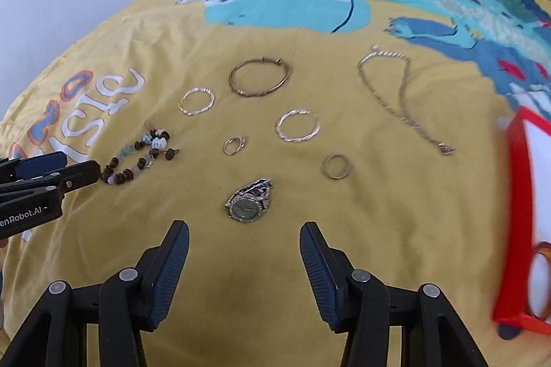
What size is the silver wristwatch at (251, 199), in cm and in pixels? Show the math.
True size ≈ 4.0 cm
Opposite edges: (232, 218), (271, 181)
Size in pixels = √((271 - 232)² + (218 - 181)²) = 54 px
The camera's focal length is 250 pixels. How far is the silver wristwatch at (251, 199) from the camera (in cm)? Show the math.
Distance = focal length · true size / size in pixels = 250 · 4.0 / 54 = 18.5 cm
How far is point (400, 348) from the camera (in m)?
0.10
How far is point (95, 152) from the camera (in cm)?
25.0
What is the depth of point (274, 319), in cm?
13.3
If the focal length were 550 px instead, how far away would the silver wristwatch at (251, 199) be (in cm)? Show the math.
Distance = focal length · true size / size in pixels = 550 · 4.0 / 54 = 40.7 cm
